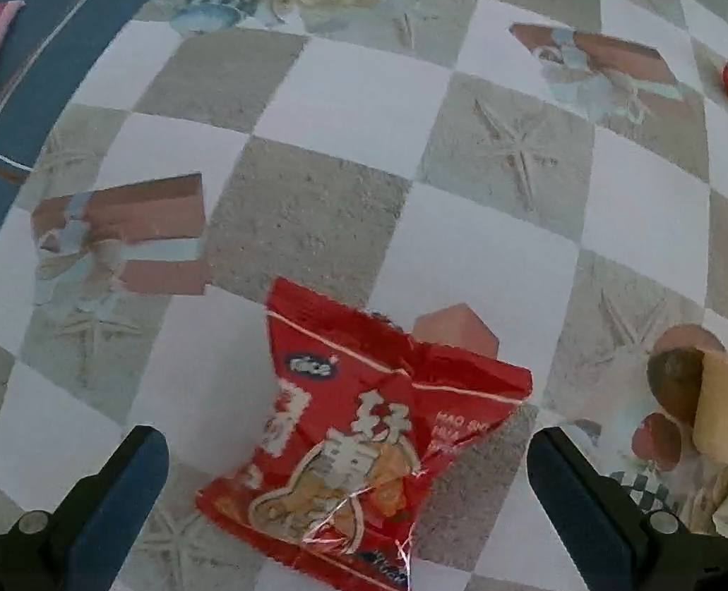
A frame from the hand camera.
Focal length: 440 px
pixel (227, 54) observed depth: 0.173 m
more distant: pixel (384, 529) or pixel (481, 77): Pixel (481, 77)
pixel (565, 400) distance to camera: 0.134 m
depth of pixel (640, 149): 0.156 m
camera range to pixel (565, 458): 0.089 m
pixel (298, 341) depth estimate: 0.109 m
